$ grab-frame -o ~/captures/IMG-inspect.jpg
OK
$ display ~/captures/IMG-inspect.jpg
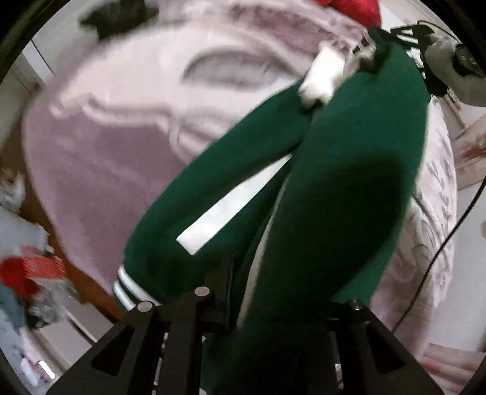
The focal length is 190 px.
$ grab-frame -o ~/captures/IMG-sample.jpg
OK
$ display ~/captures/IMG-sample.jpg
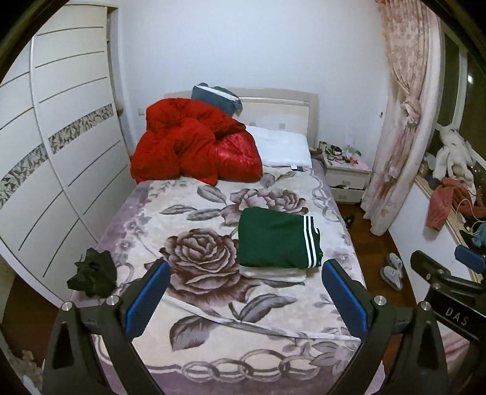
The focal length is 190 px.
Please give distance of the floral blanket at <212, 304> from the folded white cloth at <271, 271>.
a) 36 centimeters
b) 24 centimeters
b
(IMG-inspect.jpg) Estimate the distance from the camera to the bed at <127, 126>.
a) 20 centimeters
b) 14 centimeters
a
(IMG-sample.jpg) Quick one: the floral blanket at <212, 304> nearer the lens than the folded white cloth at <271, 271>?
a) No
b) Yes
b
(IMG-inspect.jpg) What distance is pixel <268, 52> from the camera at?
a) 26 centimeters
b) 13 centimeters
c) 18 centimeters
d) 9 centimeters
a
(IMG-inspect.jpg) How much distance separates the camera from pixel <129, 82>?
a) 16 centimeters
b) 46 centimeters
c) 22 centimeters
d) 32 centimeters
c
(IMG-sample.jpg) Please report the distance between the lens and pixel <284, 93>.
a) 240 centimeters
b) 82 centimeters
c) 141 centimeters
c
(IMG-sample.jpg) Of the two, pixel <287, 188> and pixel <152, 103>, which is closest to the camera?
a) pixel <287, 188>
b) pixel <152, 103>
a
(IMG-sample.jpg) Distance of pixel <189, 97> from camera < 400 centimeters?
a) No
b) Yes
b
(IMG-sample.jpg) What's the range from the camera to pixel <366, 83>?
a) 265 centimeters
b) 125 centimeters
b
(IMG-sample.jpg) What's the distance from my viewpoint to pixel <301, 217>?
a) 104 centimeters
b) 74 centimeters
b
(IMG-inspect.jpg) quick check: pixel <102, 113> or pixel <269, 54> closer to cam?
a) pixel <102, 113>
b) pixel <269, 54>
a
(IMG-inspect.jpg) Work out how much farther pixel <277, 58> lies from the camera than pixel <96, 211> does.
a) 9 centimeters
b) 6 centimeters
a
